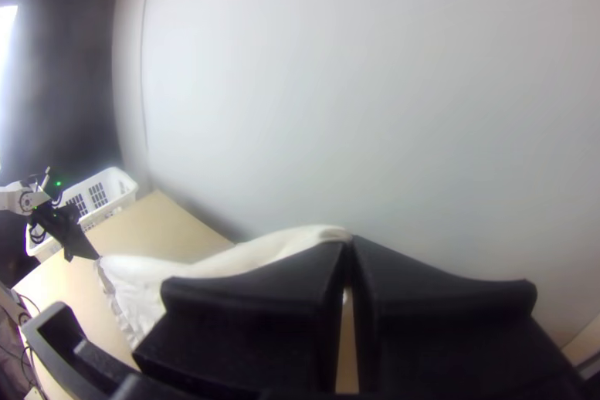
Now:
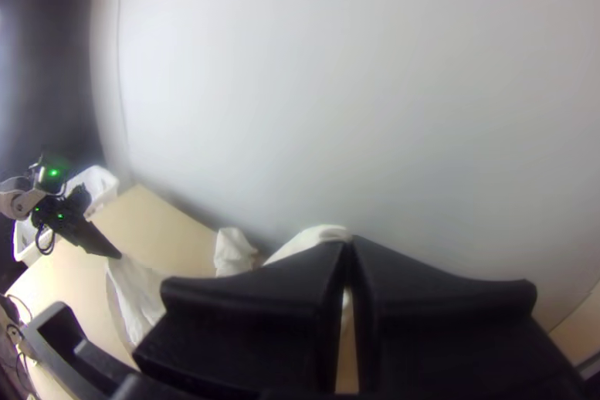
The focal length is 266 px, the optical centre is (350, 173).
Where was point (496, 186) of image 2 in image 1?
[510, 213]
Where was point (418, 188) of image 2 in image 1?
[434, 212]
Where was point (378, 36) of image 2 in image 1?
[405, 62]
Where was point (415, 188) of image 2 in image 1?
[432, 212]
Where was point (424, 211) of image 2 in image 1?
[439, 233]
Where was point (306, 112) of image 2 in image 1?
[329, 132]
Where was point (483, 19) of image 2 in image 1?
[506, 51]
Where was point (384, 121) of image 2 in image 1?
[406, 146]
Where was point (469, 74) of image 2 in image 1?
[490, 105]
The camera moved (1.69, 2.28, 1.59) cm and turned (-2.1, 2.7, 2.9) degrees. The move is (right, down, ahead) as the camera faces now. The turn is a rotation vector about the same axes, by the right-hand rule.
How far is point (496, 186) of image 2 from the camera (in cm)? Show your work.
Match in image 1: (510, 213)
Lens distortion: too large to triangulate
Estimated depth ≈ 47.0 cm
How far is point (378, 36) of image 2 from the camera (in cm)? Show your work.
Match in image 1: (405, 62)
Lens distortion: too large to triangulate
Estimated depth ≈ 42.9 cm
